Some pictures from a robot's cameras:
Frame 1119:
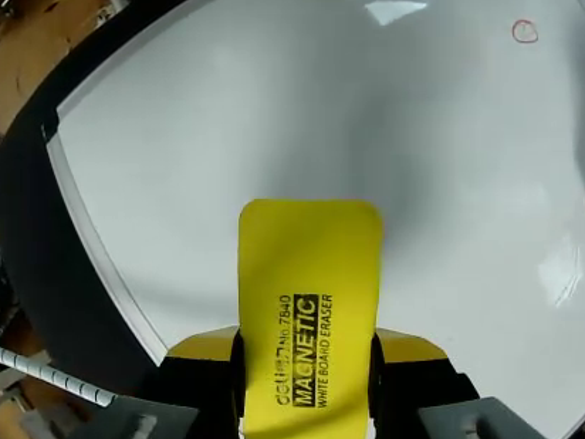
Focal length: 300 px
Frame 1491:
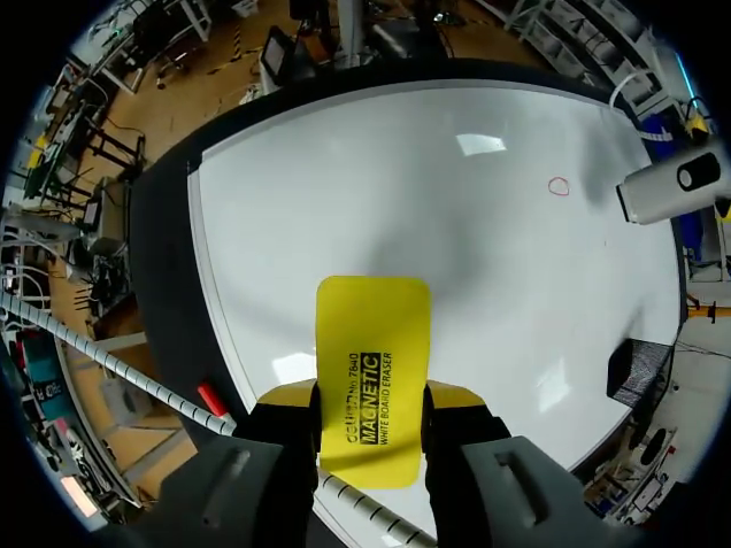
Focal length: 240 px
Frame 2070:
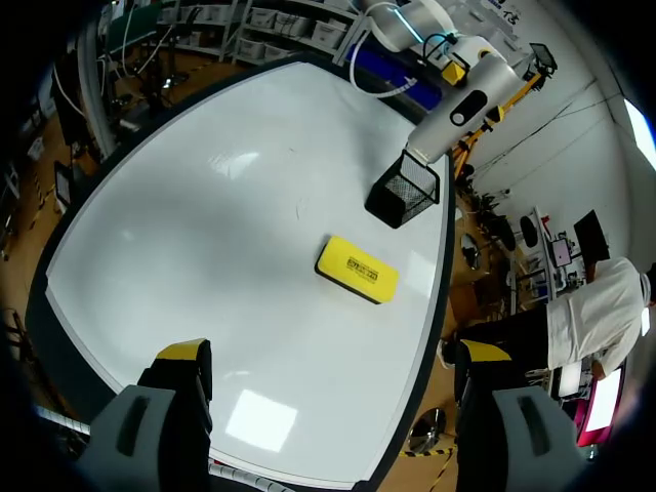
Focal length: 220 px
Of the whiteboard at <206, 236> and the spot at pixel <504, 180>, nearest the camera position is the whiteboard at <206, 236>.
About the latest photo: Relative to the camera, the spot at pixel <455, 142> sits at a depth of 0.216 m.
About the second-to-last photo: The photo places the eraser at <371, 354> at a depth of 0.089 m.
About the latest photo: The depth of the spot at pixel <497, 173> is 1.957 m.
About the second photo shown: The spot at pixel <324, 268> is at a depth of 0.195 m.
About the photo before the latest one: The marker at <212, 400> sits 0.186 m from the camera.
